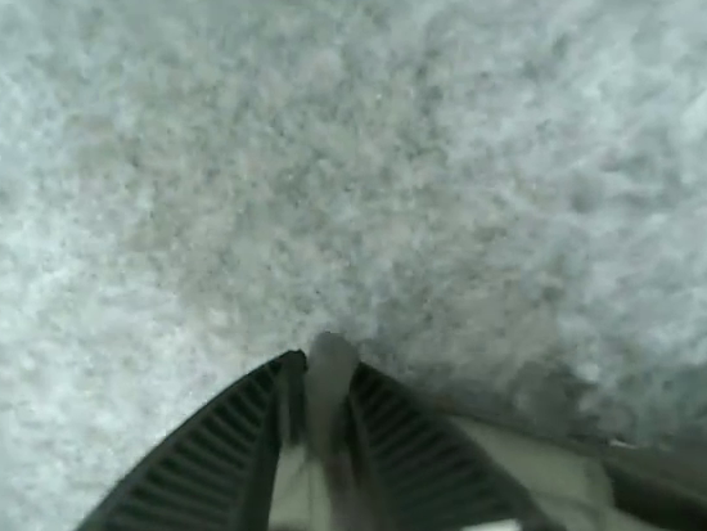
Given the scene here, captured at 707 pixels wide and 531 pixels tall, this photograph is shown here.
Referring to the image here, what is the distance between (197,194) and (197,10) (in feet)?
0.11

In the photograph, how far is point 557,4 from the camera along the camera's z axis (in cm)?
10.6

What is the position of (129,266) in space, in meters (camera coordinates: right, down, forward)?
(-0.048, 0.000, 0.125)

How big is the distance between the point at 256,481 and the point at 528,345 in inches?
2.63

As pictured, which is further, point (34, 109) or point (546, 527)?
point (34, 109)

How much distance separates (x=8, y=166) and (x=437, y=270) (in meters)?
0.09

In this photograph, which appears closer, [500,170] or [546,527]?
[546,527]

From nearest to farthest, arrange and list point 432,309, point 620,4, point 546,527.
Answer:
1. point 546,527
2. point 620,4
3. point 432,309

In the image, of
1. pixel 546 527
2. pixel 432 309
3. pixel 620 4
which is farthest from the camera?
pixel 432 309

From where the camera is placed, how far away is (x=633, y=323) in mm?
127

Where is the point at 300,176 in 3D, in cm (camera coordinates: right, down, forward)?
(-1.1, -1.8, 11.8)

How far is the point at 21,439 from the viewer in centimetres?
14.0

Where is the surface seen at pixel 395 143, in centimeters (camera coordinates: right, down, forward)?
(0.8, -2.4, 11.5)

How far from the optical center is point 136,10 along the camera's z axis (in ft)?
0.35

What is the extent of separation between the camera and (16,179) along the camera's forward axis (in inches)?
4.67

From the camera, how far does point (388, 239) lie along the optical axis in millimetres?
121

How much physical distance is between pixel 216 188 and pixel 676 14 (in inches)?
3.64

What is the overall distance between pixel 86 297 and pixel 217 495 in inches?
2.42

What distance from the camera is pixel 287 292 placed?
0.13 meters

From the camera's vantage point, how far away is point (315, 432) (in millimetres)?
118

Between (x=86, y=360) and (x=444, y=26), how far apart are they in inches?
4.11

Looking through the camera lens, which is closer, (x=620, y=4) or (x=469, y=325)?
(x=620, y=4)

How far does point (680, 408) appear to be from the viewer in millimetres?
133
